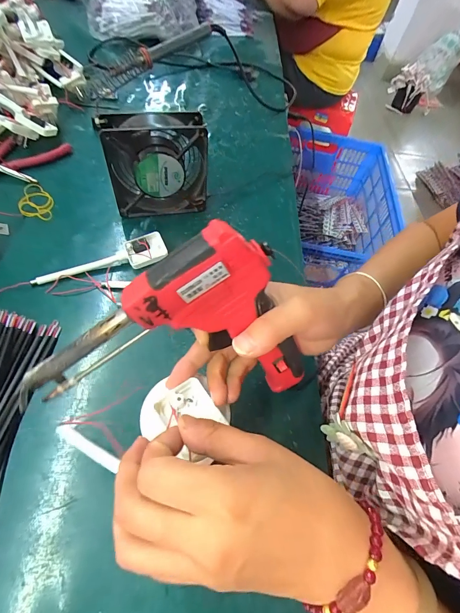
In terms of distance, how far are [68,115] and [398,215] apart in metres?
0.95

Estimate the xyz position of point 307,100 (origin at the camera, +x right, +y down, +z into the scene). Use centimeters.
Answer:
(30.1, -79.7, 120.3)

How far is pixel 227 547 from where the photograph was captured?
0.14 metres

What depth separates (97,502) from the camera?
0.25 m

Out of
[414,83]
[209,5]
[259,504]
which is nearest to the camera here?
[259,504]

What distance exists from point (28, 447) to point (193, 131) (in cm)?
36.0

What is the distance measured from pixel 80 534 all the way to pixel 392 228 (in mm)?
1107

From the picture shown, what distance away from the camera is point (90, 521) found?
245 millimetres

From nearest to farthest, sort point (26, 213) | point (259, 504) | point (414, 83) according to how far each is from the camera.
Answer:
1. point (259, 504)
2. point (26, 213)
3. point (414, 83)

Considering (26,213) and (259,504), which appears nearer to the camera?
(259,504)

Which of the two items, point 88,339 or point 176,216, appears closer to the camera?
point 88,339

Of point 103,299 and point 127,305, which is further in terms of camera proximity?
point 103,299

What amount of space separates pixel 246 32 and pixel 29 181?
29.24 inches

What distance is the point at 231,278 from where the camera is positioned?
194mm

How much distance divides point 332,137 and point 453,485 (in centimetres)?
128.1

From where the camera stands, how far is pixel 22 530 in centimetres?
23.7

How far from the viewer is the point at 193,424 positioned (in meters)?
0.19

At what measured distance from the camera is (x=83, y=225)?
0.42m

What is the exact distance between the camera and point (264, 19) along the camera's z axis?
91.1 cm

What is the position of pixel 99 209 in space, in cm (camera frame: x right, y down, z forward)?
(-18.2, -13.6, 43.4)

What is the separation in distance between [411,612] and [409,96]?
267.4cm

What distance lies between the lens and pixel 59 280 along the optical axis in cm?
36.1

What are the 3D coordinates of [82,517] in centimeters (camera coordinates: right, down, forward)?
(-11.7, 16.7, 24.6)
